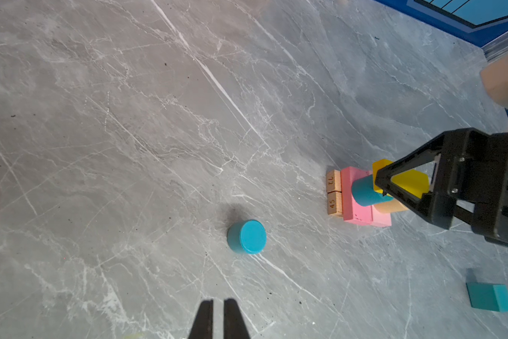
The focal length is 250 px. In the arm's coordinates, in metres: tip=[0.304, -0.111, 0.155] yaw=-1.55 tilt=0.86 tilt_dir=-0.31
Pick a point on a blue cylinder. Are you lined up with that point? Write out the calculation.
Blue cylinder: at (246, 233)
Spot straight below the gripper: (158, 287)
Error right in the image ≈ 0.071 m
Error up in the image ≈ 0.043 m
Image right, in the arm's axes = (cos(yaw), sin(yaw)) = (cos(-1.55), sin(-1.55)) = (0.021, -1.000)
Image up, in the arm's axes = (-sin(yaw), cos(yaw)) = (1.000, 0.021)
Move = error right · image right + error up · image up = 0.071 · (0.021, -1.000) + 0.043 · (1.000, 0.021) = (0.044, -0.070) m
Goal = tip + move = (0.304, -0.111) + (0.044, -0.070) = (0.348, -0.181) m
Distance to move = √(0.044² + (-0.070)²) = 0.083 m
Lined up (within 0.02 m)? 0.083 ≥ 0.02, so no
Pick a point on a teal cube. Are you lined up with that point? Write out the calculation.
Teal cube: at (487, 295)
Spot straight below the gripper: (158, 287)
Error right in the image ≈ 0.428 m
Error up in the image ≈ -0.022 m
Image right, in the arm's axes = (cos(yaw), sin(yaw)) = (cos(-1.55), sin(-1.55)) = (0.021, -1.000)
Image up, in the arm's axes = (-sin(yaw), cos(yaw)) = (1.000, 0.021)
Move = error right · image right + error up · image up = 0.428 · (0.021, -1.000) + (-0.022) · (1.000, 0.021) = (-0.013, -0.428) m
Goal = tip + move = (0.304, -0.111) + (-0.013, -0.428) = (0.291, -0.539) m
Distance to move = √((-0.013)² + (-0.428)²) = 0.428 m
Lined up (within 0.02 m)? 0.428 ≥ 0.02, so no
